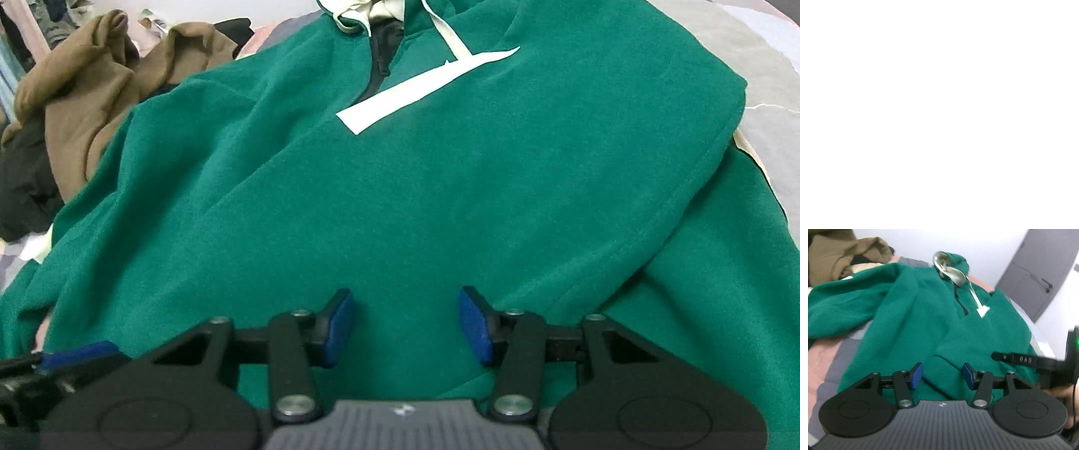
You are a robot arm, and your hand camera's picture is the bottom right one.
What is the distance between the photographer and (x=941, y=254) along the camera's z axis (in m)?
0.477

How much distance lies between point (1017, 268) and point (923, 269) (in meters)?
1.717

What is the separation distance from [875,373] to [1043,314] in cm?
154.2

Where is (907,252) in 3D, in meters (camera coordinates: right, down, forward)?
(-0.449, -1.067, 1.294)

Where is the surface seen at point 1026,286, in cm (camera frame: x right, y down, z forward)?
(109.1, -66.4, 129.5)

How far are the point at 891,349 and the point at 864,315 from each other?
100mm

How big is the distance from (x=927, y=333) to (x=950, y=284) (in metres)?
0.315

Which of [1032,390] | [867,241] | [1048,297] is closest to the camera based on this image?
[1032,390]

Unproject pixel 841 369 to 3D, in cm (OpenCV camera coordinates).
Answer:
(-15.0, 4.6, 13.4)

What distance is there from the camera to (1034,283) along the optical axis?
1171 mm

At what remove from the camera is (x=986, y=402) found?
0.061 metres

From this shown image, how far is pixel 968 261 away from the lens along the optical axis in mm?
1519

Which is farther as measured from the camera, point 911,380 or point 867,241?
point 867,241

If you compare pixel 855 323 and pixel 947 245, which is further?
pixel 947 245

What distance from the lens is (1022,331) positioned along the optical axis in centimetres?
37.5

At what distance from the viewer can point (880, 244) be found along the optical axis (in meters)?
0.386

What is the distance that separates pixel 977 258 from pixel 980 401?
188.7 centimetres

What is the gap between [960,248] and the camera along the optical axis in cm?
136.0

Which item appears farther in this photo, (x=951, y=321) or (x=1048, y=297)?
(x=1048, y=297)

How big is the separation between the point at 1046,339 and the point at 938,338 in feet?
4.401

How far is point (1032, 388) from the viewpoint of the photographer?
66 mm

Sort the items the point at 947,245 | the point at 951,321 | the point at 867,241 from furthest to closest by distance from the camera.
the point at 947,245, the point at 867,241, the point at 951,321

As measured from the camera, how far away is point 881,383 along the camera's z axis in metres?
0.090
